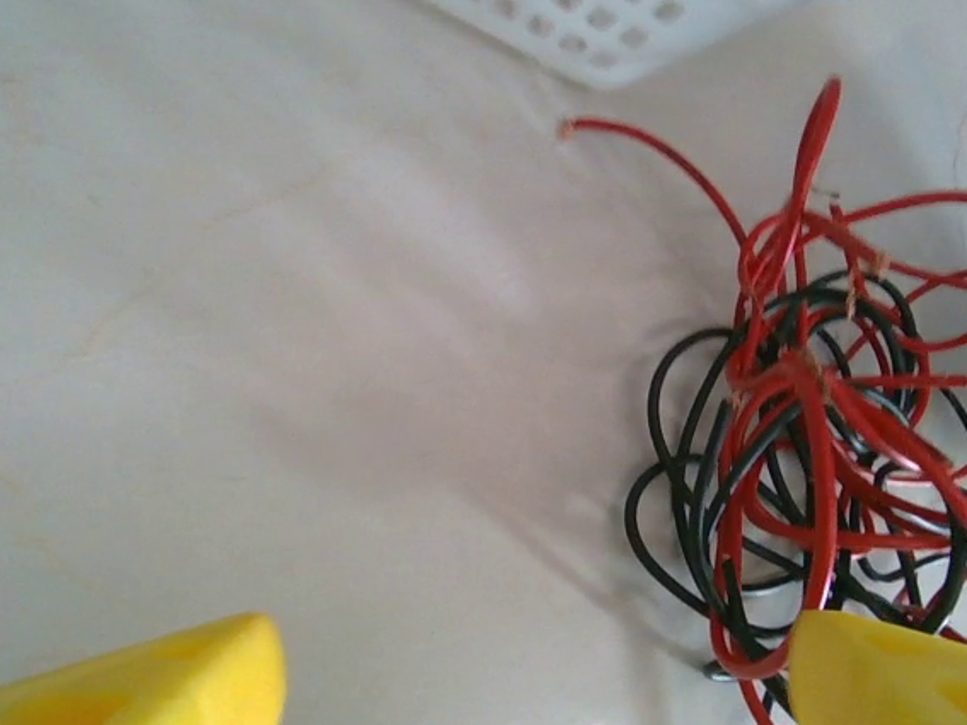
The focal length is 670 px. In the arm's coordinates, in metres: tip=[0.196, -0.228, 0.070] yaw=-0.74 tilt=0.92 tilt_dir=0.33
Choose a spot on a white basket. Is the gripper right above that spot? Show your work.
White basket: at (604, 40)
Where the gripper would land: (391, 640)
Offset right in the image ≈ 0.040 m
Offset up in the image ≈ 0.153 m
Image right, in the arm's axes = (cos(yaw), sin(yaw)) = (cos(-0.74), sin(-0.74)) = (0.738, -0.674)
Image up, in the arm's axes = (-sin(yaw), cos(yaw)) = (0.674, 0.738)
Move = offset right × image right + offset up × image up = 0.040 × (0.738, -0.674) + 0.153 × (0.674, 0.738) = (0.133, 0.086) m
New position = tip + move = (0.196, -0.228) + (0.133, 0.086) = (0.329, -0.142) m
Length of the move = √(0.133² + 0.086²) = 0.158 m
Lined up (within 0.02 m)? 0.158 ≥ 0.02, so no
